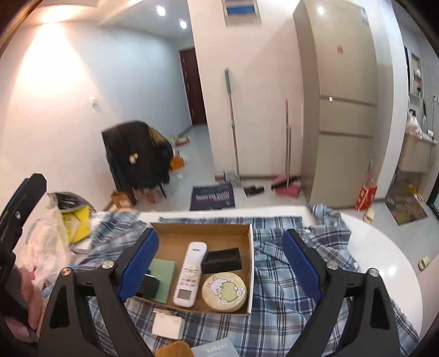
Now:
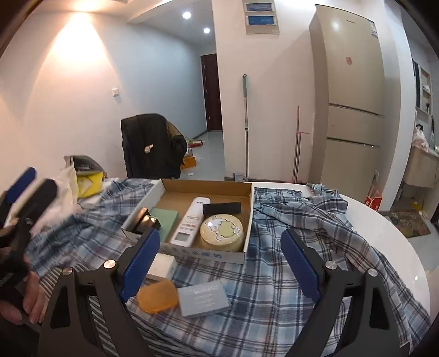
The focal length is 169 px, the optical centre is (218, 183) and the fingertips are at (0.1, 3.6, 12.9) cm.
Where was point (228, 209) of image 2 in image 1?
[228, 265]
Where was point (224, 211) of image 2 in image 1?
[224, 268]
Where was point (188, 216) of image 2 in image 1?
[187, 269]
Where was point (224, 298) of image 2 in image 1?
[234, 353]
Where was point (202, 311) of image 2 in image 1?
out of view
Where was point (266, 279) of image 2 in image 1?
[271, 329]
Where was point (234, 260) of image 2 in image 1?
[239, 314]
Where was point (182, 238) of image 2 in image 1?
[185, 296]
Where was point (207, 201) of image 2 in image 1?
[204, 247]
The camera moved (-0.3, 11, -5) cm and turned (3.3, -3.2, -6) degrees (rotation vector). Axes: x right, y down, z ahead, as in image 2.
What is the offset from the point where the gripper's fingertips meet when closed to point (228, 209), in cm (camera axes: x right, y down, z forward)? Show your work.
In image 1: (228, 265)
Lens distortion: too large to triangulate
Depth by eye ≈ 29.7 cm
Right of the camera = (x − centre x) × depth ÷ focal length = (228 − 218) × 29.7 ÷ 169 = 1.8 cm
Down from the camera = (y − centre y) × depth ÷ focal length = (209 − 183) × 29.7 ÷ 169 = 4.6 cm
From the fingertips = (right, down, depth) − fingertips = (1.8, 4.6, 29.7) − (0.1, 3.6, 12.9) = (1.7, 1.0, 16.8) cm
Between the fingers? no
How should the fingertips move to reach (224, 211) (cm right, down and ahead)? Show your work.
In image 1: (224, 268)
Lens distortion: too large to triangulate
Depth by eye ≈ 29.8 cm
Right of the camera ≈ 1.0 cm
Down from the camera ≈ 5.1 cm
From the fingertips = (right, down, depth) − fingertips = (1.0, 5.1, 29.8) − (0.1, 3.6, 12.9) = (0.9, 1.5, 16.9) cm
Between the fingers? no
